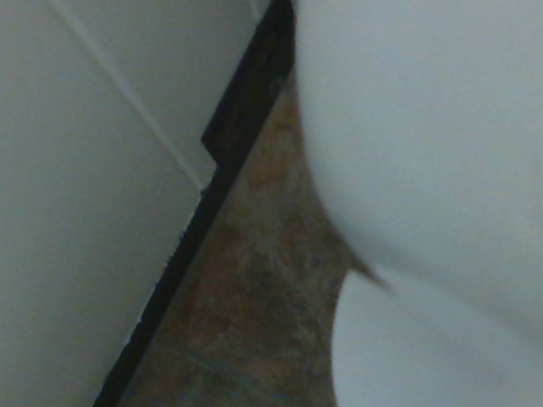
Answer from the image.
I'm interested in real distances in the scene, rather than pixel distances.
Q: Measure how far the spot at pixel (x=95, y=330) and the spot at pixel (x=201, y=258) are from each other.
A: 6.0 inches.
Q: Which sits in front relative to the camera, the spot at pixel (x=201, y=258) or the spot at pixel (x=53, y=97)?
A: The spot at pixel (x=53, y=97).
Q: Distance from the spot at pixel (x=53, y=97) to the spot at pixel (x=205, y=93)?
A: 7.1 inches.
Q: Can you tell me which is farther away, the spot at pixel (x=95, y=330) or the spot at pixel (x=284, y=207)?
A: The spot at pixel (x=284, y=207).
